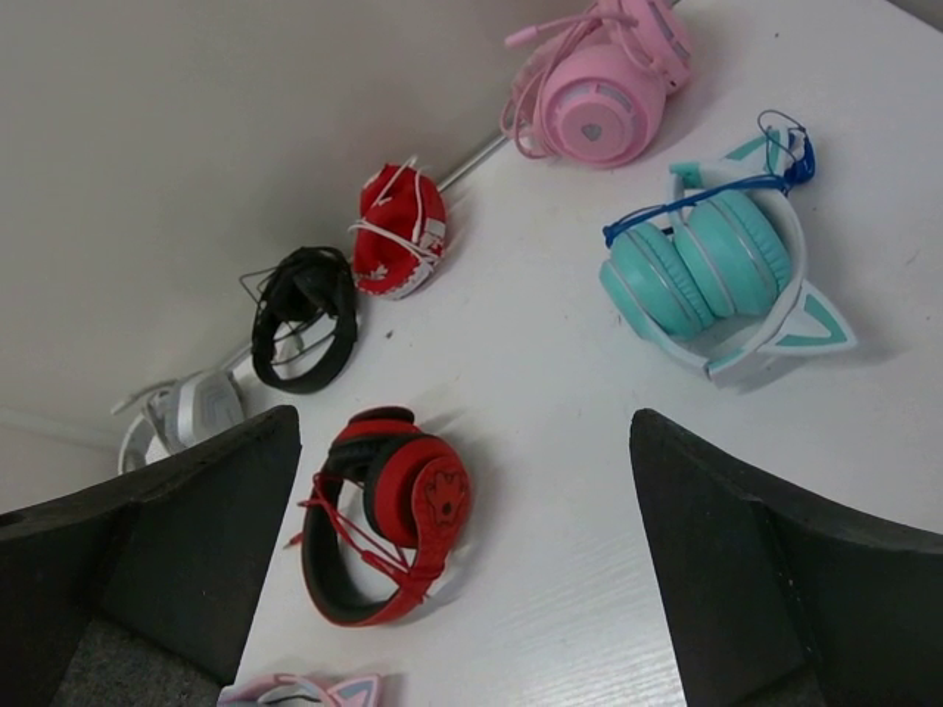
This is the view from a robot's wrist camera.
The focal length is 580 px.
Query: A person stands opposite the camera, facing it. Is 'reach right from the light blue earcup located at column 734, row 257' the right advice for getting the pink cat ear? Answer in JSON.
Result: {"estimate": "yes"}
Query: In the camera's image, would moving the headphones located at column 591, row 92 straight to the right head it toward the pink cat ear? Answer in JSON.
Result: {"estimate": "no"}
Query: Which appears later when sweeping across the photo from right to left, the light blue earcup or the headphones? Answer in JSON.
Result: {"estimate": "the headphones"}
